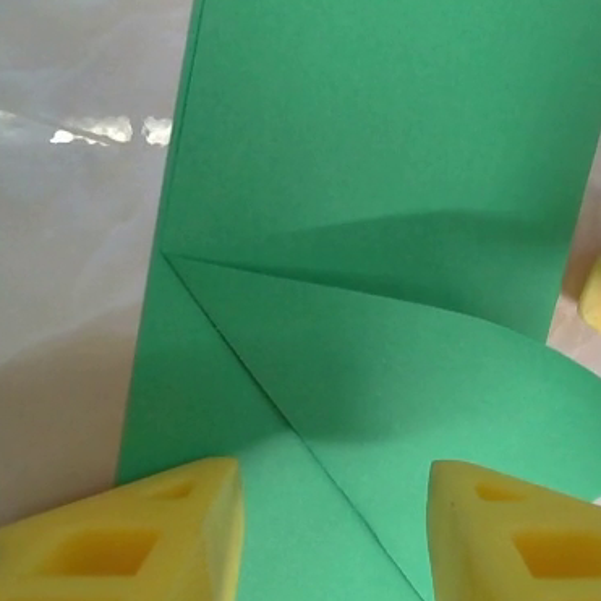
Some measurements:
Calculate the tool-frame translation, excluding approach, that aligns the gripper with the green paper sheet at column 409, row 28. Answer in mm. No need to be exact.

11mm right; 61mm up.

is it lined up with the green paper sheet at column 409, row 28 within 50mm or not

Nope.

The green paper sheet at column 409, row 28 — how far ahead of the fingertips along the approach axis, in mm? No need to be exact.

31mm.

